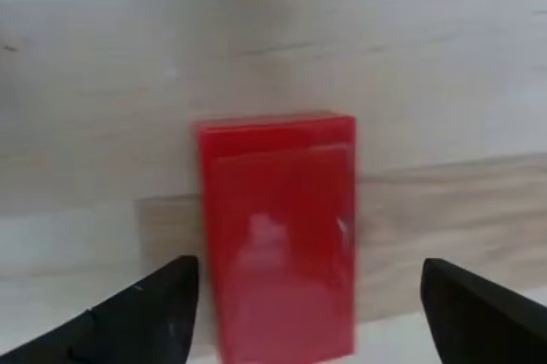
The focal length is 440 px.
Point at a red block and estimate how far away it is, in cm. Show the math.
Position in the image: (278, 242)
Edge pixels: (206, 253), (354, 241)
Apparent size = sqrt((354 - 206)**2 + (253 - 241)**2) = 148 px
Physical size ~ 3.3 cm
Distance from the camera = focal length * physical size / apparent size = 440 * 3.3 / 148 = 9.8 cm
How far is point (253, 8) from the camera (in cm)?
9.6
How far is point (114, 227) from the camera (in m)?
0.102
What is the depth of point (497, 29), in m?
0.112
